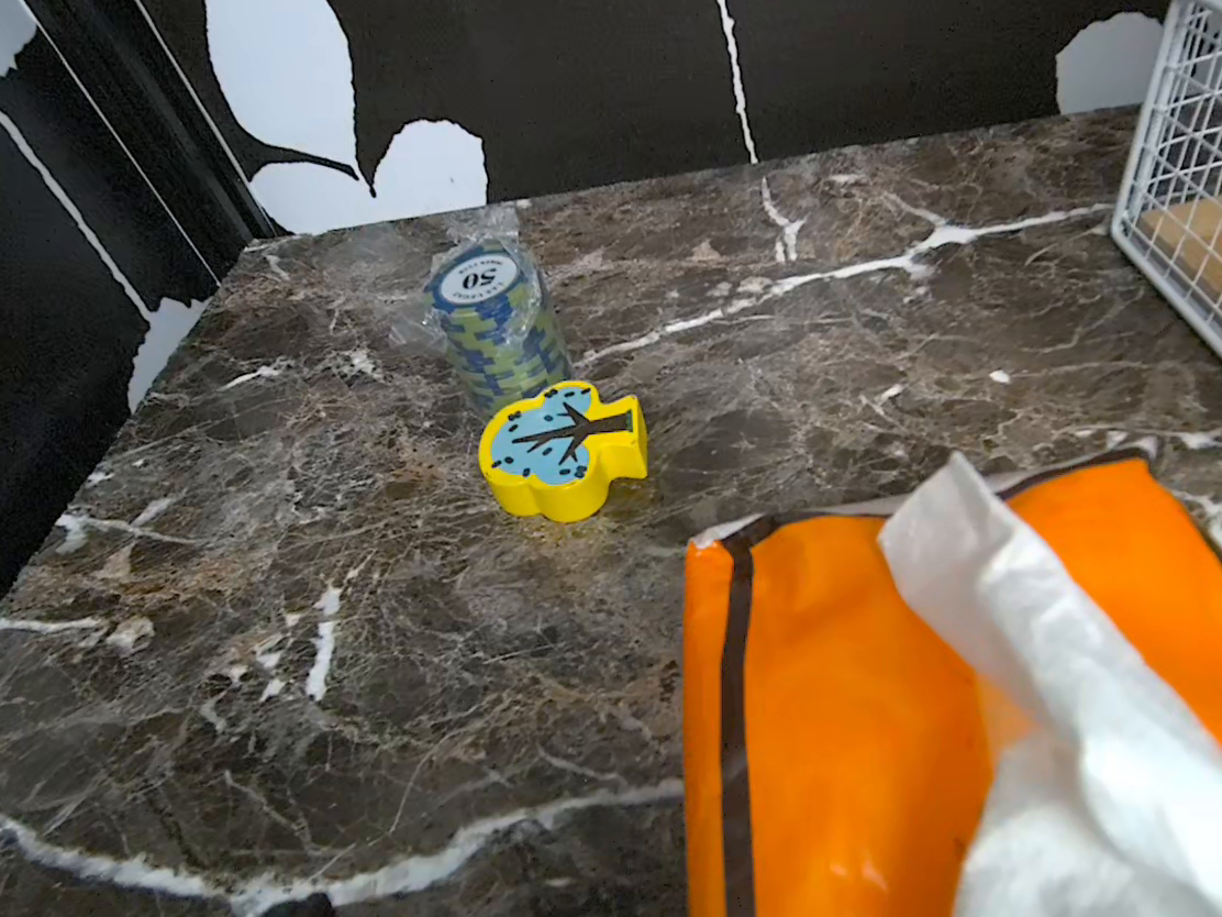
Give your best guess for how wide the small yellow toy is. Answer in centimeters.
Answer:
5.3
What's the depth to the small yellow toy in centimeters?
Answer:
24.3
